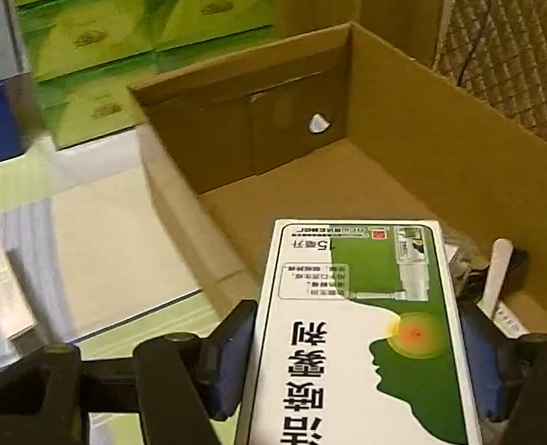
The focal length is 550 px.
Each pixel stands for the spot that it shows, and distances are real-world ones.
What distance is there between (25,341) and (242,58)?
26.6 cm

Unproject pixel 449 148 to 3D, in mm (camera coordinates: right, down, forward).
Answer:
(134, -56, 407)

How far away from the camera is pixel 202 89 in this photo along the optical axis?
422 mm

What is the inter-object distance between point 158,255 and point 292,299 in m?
0.319

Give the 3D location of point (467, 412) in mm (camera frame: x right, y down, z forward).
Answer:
(39, 41, 107)

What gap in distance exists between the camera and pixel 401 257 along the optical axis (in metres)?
0.150

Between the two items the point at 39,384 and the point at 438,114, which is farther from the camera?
the point at 438,114

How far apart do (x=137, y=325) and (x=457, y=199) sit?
0.872 feet

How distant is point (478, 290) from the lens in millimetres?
356

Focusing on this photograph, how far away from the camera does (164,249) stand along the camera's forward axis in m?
0.449

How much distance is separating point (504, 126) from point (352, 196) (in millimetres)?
168

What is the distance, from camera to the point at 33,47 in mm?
470

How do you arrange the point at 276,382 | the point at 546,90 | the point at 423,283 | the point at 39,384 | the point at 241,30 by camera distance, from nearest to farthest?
1. the point at 39,384
2. the point at 276,382
3. the point at 423,283
4. the point at 241,30
5. the point at 546,90

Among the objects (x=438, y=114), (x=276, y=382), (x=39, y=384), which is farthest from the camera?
(x=438, y=114)

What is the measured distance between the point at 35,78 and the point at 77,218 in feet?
0.470

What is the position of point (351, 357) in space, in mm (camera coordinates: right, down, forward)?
(17, 31, 124)

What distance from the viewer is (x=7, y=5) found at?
44.3 cm

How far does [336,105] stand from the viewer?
0.505m

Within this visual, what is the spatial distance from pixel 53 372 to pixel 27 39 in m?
0.462

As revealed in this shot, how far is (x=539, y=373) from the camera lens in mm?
82

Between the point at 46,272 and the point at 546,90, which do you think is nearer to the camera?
the point at 46,272

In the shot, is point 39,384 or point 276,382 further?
point 276,382

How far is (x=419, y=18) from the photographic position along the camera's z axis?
948 mm
